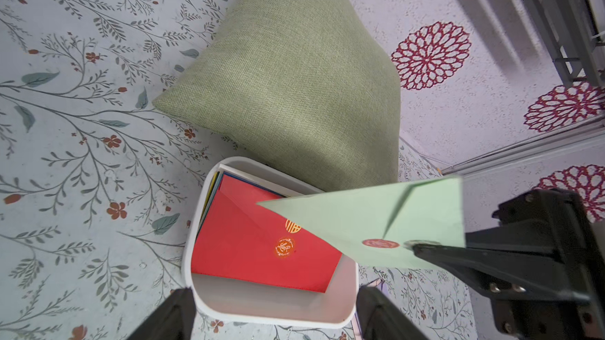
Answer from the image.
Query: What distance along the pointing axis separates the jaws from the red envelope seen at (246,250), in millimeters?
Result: Still 137 millimeters.
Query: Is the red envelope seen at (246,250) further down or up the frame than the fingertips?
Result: In the frame, the red envelope seen at (246,250) appears further up.
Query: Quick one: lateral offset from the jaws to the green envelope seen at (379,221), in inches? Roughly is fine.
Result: 3 inches right to line up with the green envelope seen at (379,221).
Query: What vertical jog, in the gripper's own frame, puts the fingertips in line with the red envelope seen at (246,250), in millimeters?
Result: In the end effector's frame, the vertical correction needed to align with the red envelope seen at (246,250) is 112 millimeters down.
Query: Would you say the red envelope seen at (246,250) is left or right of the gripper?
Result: Left for the red envelope seen at (246,250).
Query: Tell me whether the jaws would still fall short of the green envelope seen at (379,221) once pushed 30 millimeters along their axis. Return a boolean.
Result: true
